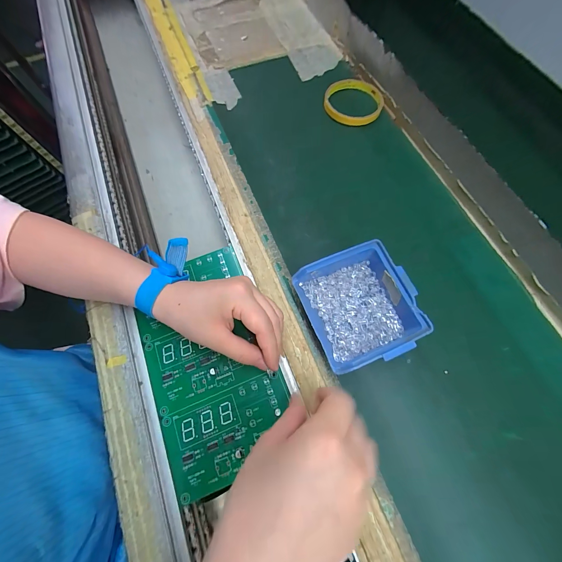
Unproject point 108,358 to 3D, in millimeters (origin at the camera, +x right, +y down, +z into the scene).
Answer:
(-177, 79, 277)

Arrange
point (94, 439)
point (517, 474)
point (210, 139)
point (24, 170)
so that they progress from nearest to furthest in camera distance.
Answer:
1. point (517, 474)
2. point (94, 439)
3. point (210, 139)
4. point (24, 170)

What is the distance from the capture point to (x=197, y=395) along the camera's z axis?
273 mm

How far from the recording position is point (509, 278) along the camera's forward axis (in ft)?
0.99

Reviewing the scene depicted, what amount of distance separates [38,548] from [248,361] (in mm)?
183

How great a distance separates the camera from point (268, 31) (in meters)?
0.48

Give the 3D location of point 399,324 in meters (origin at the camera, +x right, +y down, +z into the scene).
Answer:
(0.117, 0.043, 0.267)

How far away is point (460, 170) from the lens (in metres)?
0.32

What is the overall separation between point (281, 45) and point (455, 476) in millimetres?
629

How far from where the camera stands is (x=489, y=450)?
0.800 feet

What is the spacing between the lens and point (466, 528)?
22.4 centimetres

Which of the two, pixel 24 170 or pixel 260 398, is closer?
pixel 260 398

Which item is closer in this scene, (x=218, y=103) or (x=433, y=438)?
(x=433, y=438)

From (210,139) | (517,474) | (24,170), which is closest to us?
(517,474)

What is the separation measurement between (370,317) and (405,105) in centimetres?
29.3

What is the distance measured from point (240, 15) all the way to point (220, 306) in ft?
1.91

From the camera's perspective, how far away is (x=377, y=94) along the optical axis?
1.299ft

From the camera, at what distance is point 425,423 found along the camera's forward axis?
0.26 meters

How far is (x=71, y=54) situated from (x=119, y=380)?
566 mm

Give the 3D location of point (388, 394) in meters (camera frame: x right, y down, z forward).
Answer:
(0.107, 0.112, 0.268)

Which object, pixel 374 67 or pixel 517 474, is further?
pixel 374 67

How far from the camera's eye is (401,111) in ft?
1.21

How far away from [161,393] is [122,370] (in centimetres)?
4.6
